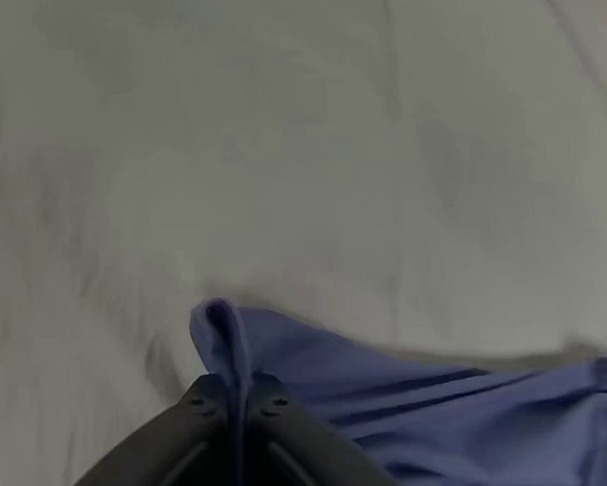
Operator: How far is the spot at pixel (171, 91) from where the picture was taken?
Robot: It's 18.4 cm away.
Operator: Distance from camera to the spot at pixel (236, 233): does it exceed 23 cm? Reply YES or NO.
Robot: NO.
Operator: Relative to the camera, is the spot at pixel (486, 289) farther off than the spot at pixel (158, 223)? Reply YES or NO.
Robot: YES.
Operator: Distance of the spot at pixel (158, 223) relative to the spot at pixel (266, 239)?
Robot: That's roughly 4.4 cm.
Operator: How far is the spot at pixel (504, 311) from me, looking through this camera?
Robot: Close to 17.8 cm.
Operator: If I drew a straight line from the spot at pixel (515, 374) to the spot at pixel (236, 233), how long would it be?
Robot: Roughly 14.1 cm in a straight line.
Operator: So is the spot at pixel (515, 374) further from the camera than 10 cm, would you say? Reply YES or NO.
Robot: YES.
